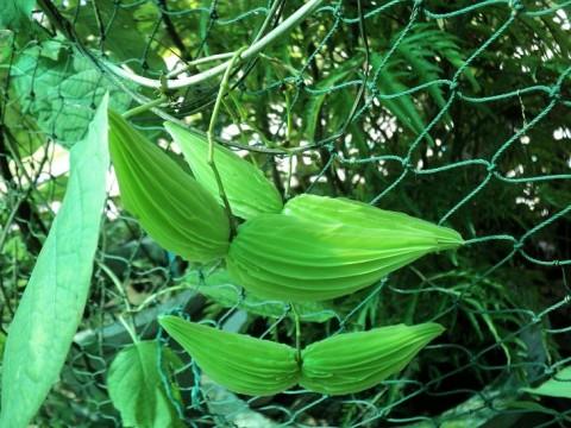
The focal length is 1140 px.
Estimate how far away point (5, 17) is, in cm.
61.9
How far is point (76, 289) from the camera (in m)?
0.366
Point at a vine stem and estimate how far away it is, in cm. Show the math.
Location: (211, 136)
Edges: (232, 235), (239, 50)
Apparent span = √((239 − 232)² + (235 − 50)²) = 185 px
Real span ≈ 7.5 cm
Distance from the camera = focal length × real span ÷ apparent span = 1140 × 7.5 ÷ 185 = 46.2 cm
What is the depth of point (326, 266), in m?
0.430
